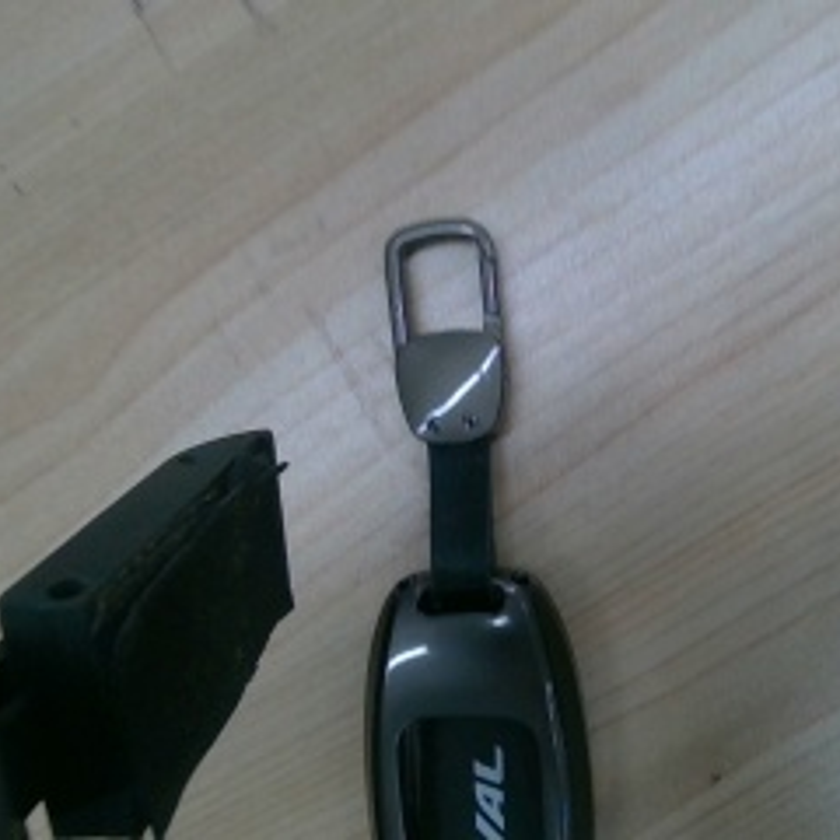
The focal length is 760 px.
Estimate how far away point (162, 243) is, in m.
0.156
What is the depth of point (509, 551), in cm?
15.0
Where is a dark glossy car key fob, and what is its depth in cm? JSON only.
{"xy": [481, 750], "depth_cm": 13.6}
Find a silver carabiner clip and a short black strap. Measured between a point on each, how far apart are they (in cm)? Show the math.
Silver carabiner clip: at (449, 362), depth ~ 14.2 cm
Short black strap: at (463, 554), depth ~ 13.8 cm
Offset in the image plane ~ 3.5 cm
Depth offset = 14.2 - 13.8 = 0.4 cm
Straight-line distance = sqrt(offset in the image plane**2 + depth offset**2) = sqrt(3.5**2 + 0.4**2) = 3.5 cm
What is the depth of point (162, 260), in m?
0.156
